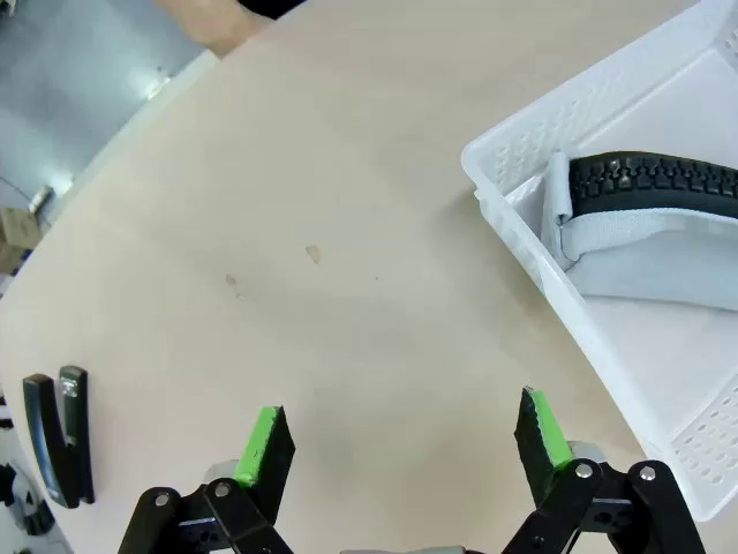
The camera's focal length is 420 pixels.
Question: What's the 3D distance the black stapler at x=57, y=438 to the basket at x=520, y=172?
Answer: 0.377m.

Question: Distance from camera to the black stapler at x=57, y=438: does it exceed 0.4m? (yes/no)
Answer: No.

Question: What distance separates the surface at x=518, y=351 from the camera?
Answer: 0.229m.

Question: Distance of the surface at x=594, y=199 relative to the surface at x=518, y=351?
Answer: 0.101m.

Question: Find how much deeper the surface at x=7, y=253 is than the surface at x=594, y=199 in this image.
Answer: 1.179m.

